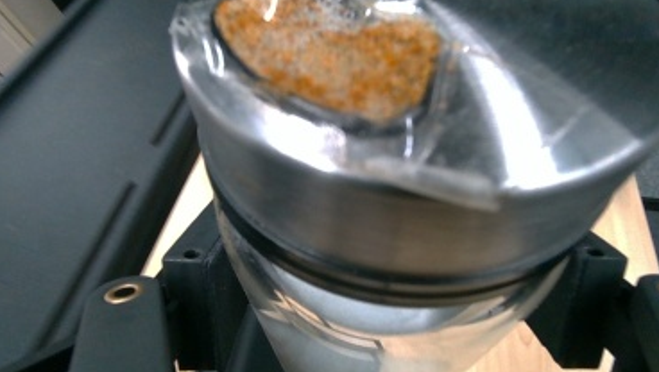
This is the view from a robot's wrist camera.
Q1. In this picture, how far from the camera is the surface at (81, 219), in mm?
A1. Roughly 550 mm.

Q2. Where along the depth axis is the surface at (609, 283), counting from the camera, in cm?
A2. About 8.0 cm.

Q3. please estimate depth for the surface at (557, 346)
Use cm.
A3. Approximately 8.6 cm.

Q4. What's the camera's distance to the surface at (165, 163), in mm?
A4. Roughly 584 mm from the viewpoint.

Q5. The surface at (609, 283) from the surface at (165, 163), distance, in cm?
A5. Looks like 59.0 cm.

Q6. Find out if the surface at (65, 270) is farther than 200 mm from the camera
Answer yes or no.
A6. Yes.

